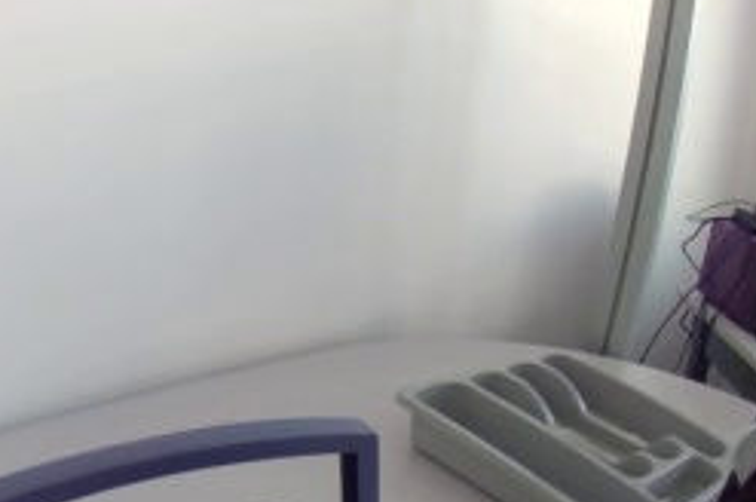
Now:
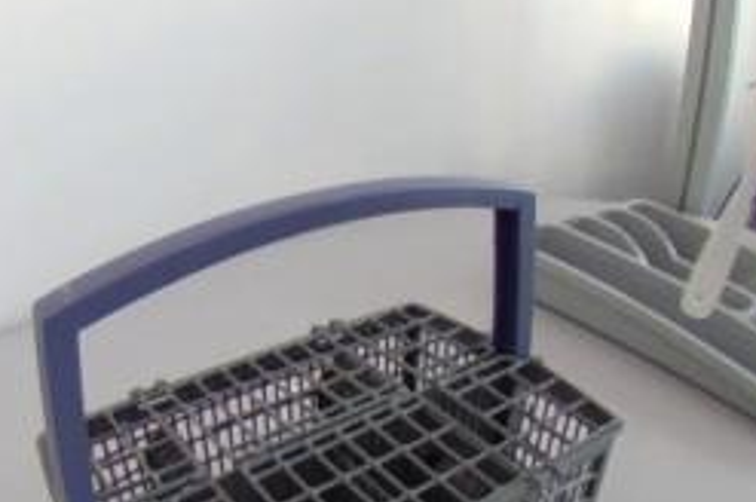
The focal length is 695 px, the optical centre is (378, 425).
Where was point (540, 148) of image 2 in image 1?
[468, 285]
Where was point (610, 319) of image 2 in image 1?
[503, 488]
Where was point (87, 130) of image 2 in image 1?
[9, 263]
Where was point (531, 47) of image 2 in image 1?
[462, 186]
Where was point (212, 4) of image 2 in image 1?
[139, 142]
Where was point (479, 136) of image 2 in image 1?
[403, 276]
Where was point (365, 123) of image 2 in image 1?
[287, 265]
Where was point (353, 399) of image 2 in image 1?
out of view
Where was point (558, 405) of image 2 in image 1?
out of view
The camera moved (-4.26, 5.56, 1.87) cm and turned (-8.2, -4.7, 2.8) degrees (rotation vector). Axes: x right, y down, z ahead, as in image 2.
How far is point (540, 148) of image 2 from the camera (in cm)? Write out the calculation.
Same point in image 1: (468, 285)
Lens distortion: too large to triangulate
Depth ≈ 103.4 cm
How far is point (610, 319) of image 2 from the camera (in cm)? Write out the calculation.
Same point in image 1: (503, 488)
Lens distortion: too large to triangulate
Depth ≈ 58.5 cm
